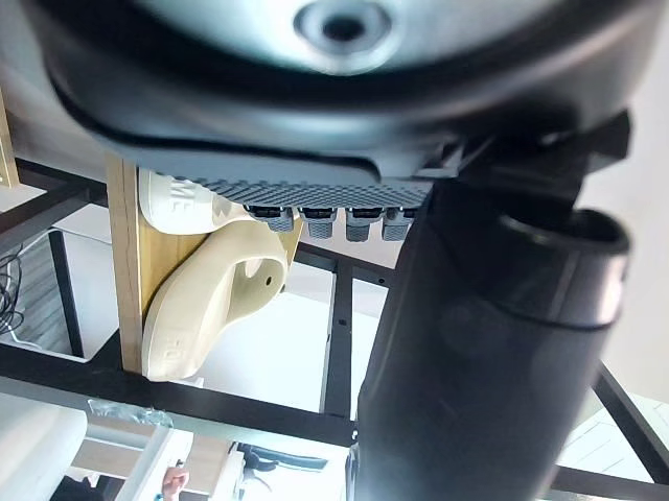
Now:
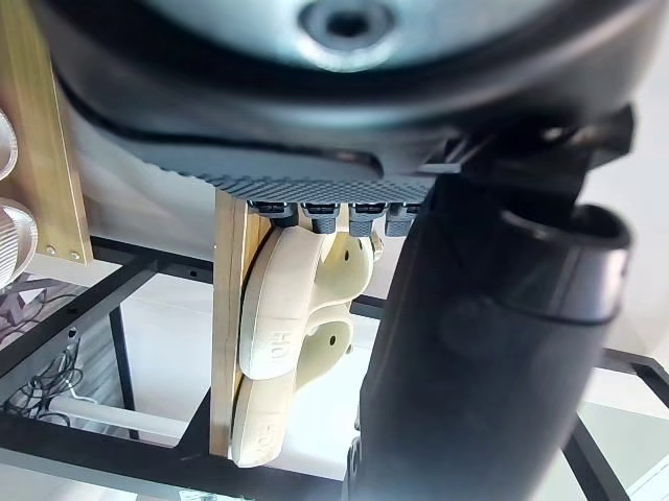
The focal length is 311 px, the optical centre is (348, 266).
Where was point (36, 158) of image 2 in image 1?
out of view
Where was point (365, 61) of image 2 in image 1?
moved
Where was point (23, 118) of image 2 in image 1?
out of view
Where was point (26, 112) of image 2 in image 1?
out of view
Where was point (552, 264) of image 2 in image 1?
on the gripper
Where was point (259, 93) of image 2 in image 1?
on the gripper
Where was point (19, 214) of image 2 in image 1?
out of view
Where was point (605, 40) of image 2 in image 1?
on the gripper
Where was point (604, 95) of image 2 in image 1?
on the gripper
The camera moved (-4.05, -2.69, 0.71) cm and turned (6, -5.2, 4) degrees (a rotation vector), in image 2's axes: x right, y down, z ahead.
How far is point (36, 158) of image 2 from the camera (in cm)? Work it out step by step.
In image 1: out of view, so can't triangulate
Estimated depth ≈ 33.4 cm
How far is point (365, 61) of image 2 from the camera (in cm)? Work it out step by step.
In image 1: it moved, so can't triangulate
Estimated depth ≈ 4.0 cm
